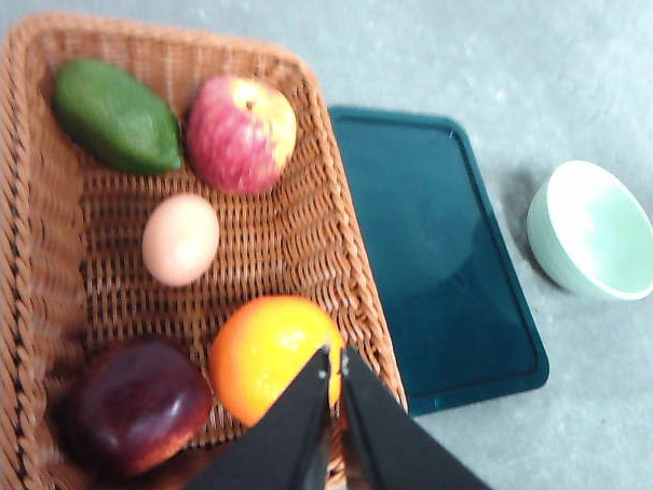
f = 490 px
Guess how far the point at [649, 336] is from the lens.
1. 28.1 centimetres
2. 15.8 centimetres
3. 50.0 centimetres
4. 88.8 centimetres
3. 50.0 centimetres
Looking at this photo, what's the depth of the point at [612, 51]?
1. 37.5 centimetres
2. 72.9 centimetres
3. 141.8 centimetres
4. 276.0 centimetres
2. 72.9 centimetres
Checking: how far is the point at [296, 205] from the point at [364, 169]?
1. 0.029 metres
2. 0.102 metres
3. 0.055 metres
2. 0.102 metres
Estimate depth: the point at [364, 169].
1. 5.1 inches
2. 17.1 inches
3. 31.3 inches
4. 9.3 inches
2. 17.1 inches
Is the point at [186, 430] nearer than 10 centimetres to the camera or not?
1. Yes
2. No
2. No
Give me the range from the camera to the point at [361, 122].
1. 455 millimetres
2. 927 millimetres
1. 455 millimetres
